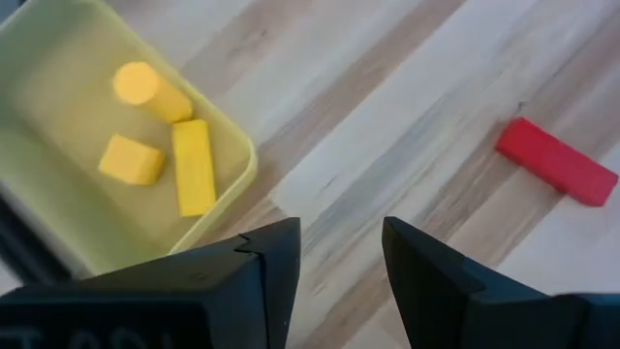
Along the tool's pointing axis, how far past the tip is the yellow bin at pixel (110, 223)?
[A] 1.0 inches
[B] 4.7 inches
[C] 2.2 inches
B
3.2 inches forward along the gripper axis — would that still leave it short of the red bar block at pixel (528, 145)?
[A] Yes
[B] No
A
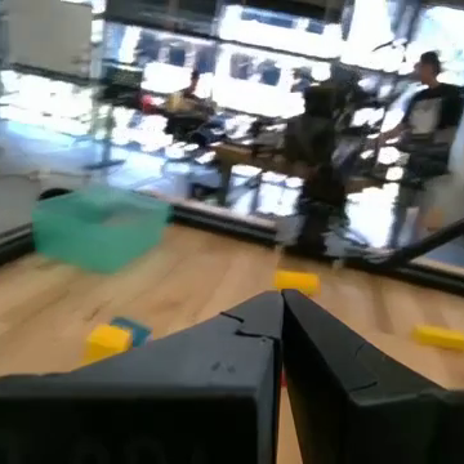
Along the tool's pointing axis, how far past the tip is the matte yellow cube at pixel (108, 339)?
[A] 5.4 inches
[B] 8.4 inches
B
